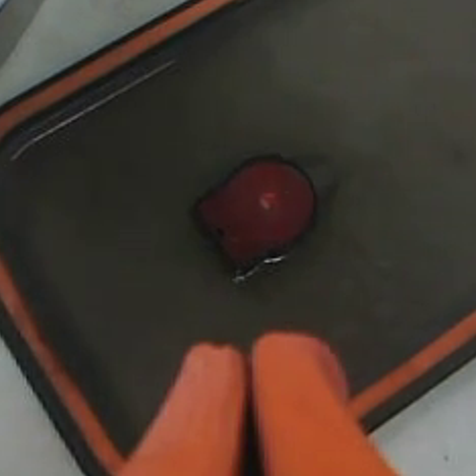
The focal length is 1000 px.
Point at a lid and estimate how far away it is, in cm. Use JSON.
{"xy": [363, 149], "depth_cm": 35.5}
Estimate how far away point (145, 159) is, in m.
0.35
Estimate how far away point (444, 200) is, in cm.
35.0
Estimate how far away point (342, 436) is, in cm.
9.2
